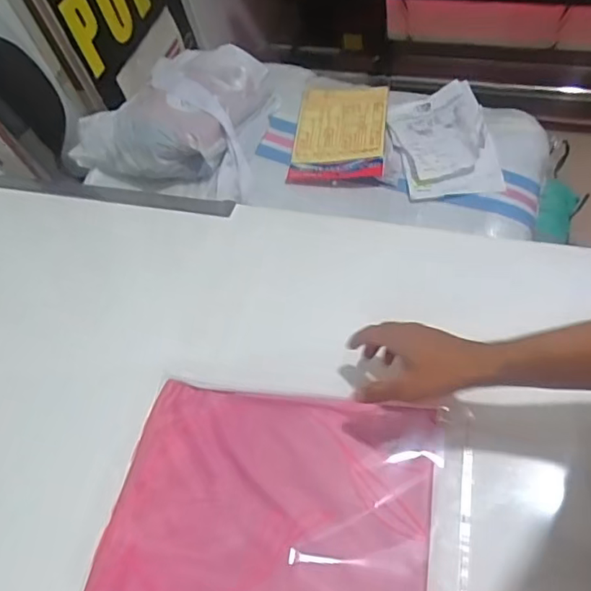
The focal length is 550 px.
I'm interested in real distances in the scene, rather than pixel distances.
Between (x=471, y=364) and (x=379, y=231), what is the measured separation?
328 millimetres

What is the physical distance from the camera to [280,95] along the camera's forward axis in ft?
3.381

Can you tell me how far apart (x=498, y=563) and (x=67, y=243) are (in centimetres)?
75.2

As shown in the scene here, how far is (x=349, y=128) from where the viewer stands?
990 mm

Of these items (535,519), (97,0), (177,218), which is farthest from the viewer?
(97,0)

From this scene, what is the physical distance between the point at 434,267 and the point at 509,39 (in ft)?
4.110

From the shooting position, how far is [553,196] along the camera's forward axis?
1175 millimetres

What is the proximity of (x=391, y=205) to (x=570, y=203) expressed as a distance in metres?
0.588

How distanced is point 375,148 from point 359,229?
0.740 ft

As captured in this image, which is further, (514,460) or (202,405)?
(202,405)

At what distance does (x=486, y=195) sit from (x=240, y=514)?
596mm

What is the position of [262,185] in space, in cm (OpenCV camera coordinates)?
(-5.2, -18.6, 93.0)

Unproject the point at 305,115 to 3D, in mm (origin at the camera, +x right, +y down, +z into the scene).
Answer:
(22, -341, 1023)

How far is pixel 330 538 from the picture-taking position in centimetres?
54.6

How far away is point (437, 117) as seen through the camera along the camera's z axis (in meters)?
0.946

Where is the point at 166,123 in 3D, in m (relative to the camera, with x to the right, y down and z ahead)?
(-0.209, -0.286, 0.929)

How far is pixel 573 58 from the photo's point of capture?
1638 mm

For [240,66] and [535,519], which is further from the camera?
[240,66]

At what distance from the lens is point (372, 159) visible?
90.8 centimetres

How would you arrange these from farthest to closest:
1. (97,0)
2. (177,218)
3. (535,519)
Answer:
(97,0) → (177,218) → (535,519)

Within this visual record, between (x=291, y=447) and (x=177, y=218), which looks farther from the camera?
(x=177, y=218)

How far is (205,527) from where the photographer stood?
0.571 m

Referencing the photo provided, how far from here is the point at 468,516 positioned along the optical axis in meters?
0.542
